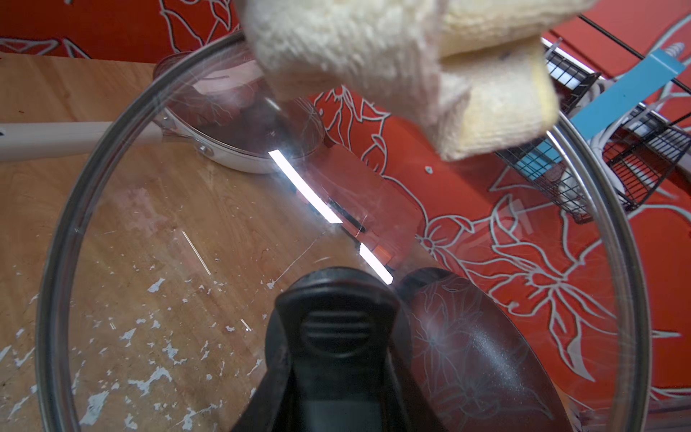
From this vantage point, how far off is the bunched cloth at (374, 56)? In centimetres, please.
6.0 cm

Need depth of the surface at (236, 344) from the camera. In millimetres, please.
297 mm

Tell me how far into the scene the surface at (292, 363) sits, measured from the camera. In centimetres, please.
7.4 cm

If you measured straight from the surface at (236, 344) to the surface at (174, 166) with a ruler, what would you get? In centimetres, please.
30.0 cm

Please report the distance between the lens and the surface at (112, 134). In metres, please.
0.133 m

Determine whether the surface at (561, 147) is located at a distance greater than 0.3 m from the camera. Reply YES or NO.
NO

